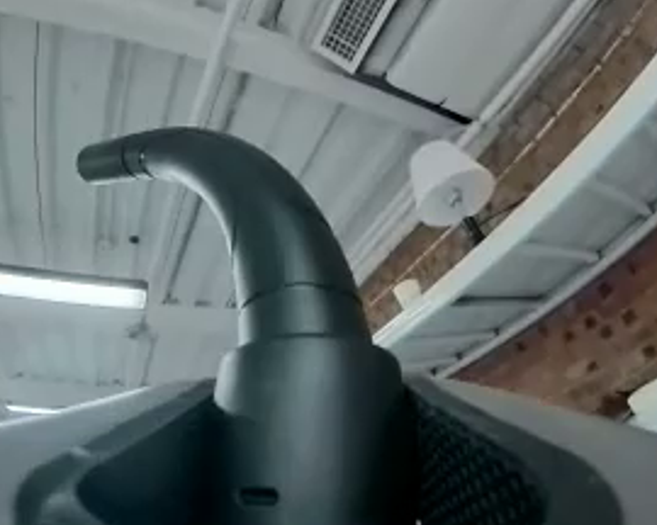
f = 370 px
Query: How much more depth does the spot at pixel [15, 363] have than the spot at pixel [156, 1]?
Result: around 2.02 metres
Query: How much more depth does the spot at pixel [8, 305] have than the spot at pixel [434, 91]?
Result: around 0.93 metres
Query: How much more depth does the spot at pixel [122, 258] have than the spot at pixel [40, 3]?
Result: around 1.33 metres
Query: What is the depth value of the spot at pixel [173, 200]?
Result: around 1.51 metres
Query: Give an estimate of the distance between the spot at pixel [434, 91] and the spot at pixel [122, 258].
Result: around 1.95 metres
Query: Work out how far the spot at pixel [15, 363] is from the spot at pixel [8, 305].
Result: around 1.33 metres
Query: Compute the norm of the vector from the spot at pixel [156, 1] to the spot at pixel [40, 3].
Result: around 0.38 metres
